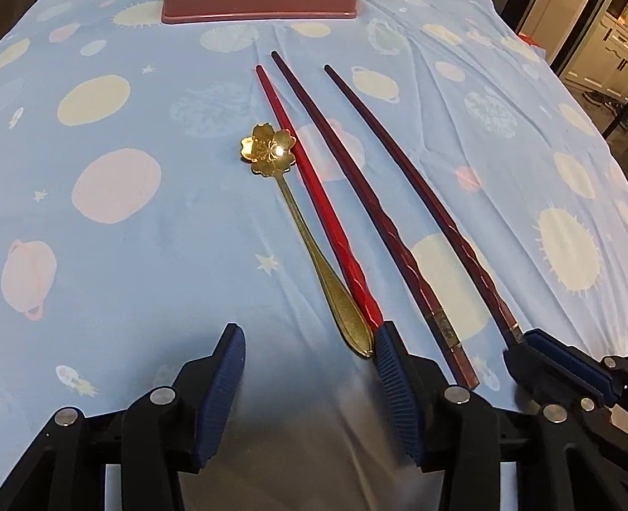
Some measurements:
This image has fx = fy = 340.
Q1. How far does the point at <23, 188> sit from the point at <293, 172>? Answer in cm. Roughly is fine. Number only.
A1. 15

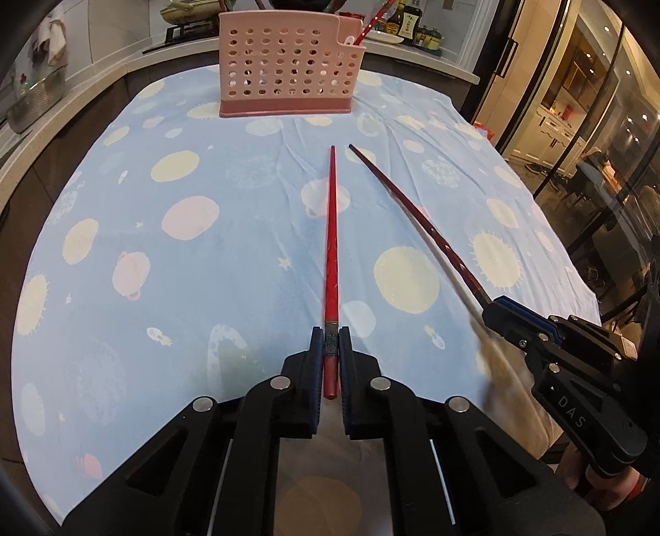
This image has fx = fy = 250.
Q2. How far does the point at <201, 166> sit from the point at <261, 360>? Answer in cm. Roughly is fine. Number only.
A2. 19

